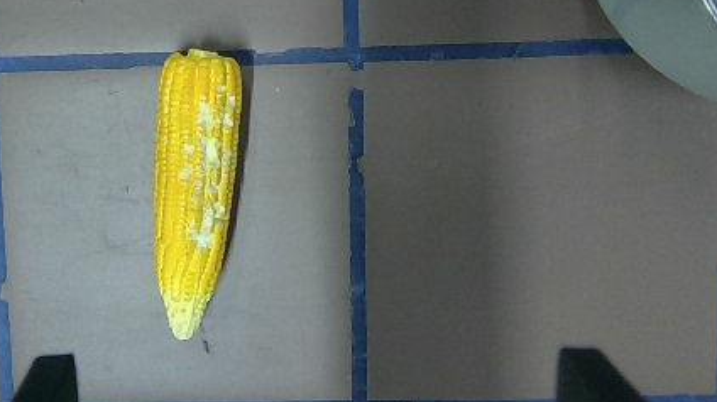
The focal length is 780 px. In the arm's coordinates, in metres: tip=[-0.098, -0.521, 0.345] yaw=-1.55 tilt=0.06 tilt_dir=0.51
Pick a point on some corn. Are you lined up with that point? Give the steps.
Corn: pixel (202, 81)
Spot straight below the gripper: (289, 145)
Error right in the picture ≈ -0.051 m
Error up in the picture ≈ 0.045 m
Picture right, in the arm's axes = (cos(yaw), sin(yaw)) = (cos(-1.55), sin(-1.55)) = (0.021, -1.000)
Picture up, in the arm's axes = (-sin(yaw), cos(yaw)) = (1.000, 0.021)
Move = error right × picture right + error up × picture up = -0.051 × (0.021, -1.000) + 0.045 × (1.000, 0.021) = (0.044, 0.052) m
Goal = tip + move = (-0.098, -0.521) + (0.044, 0.052) = (-0.054, -0.469) m
Length of the move = √(0.044² + 0.052²) = 0.068 m
Lined up (within 0.02 m)? 0.068 ≥ 0.02, so no
